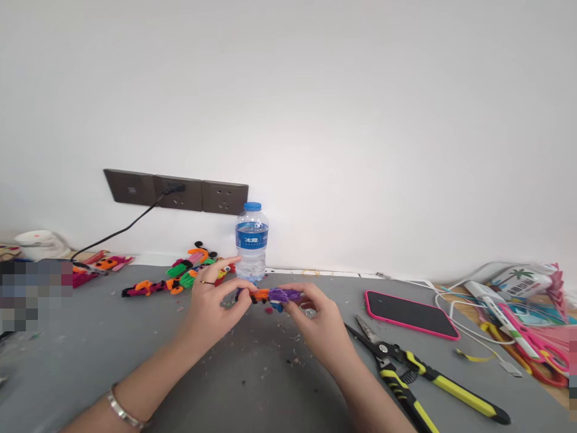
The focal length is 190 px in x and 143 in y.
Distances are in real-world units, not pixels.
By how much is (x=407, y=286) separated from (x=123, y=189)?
2.204 feet

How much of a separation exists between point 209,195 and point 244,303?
0.243 meters

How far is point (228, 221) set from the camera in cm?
38.8

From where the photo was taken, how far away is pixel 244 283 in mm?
267

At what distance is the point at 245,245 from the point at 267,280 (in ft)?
0.482

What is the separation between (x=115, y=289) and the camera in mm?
326

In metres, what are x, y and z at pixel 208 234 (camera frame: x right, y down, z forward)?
(-0.182, 0.054, 0.409)

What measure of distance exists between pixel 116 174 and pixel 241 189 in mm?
225

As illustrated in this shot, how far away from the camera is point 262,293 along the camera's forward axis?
281 mm

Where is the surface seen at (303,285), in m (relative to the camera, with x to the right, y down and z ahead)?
(0.021, 0.137, 0.281)

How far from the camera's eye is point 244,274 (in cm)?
38.3

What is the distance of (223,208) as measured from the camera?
35.6 centimetres

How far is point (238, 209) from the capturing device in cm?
35.3

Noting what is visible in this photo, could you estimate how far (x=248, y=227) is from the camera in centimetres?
33.6

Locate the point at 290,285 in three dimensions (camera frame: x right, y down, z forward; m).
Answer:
(0.002, 0.138, 0.283)

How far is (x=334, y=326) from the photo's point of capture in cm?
23.6

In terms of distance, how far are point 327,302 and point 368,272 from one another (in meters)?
0.292
